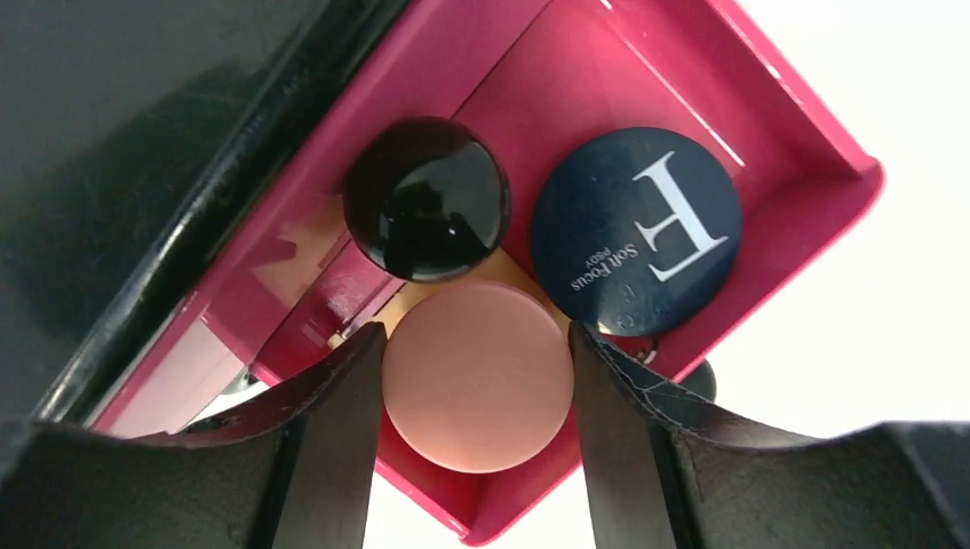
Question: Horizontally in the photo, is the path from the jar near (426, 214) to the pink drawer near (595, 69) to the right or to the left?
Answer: right

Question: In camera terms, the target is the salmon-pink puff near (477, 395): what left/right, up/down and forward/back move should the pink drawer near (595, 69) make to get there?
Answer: 37 mm to the left, 98 mm down, 25 mm back

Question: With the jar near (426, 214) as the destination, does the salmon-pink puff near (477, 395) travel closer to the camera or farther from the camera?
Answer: closer

